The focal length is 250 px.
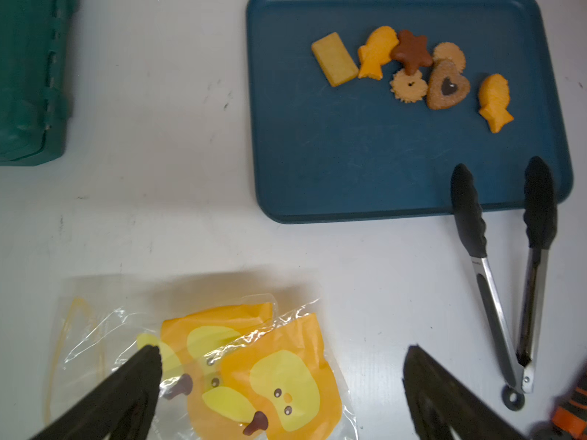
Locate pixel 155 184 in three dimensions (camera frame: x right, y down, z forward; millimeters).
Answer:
(-152, -36, 262)

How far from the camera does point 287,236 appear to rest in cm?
27.2

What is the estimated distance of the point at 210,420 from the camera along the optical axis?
0.217m

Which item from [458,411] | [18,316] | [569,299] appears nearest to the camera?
[458,411]

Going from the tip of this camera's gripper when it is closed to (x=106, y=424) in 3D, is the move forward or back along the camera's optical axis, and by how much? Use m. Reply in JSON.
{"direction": "back", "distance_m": 0.030}

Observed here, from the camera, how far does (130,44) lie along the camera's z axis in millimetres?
275

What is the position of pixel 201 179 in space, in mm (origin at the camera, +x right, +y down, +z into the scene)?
(-103, -43, 268)

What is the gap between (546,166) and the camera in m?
0.269

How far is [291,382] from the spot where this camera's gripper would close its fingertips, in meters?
0.166

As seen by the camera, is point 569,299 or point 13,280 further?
point 569,299

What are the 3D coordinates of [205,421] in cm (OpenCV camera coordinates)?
(-7.9, 16.9, 21.6)

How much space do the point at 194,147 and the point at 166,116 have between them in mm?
47

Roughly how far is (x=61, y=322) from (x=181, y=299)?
119 millimetres

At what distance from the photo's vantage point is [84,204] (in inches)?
9.92

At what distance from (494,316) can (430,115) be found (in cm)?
22.1

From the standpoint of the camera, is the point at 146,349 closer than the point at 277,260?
Yes

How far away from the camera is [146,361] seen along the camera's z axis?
84 millimetres

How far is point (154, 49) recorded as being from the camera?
278 millimetres

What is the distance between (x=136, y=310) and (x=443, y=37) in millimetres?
468

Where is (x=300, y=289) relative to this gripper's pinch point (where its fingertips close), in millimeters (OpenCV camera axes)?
(11, 20, 172)

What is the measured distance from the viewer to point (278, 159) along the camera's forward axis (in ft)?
0.906

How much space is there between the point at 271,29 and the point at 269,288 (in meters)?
0.286

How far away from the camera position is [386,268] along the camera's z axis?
0.280 m

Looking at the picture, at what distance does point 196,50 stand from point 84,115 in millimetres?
142

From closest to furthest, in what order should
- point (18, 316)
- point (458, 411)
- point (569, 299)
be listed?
point (458, 411) < point (18, 316) < point (569, 299)

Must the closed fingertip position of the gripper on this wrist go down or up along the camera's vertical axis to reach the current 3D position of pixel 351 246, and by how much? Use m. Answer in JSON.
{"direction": "up", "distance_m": 0.023}
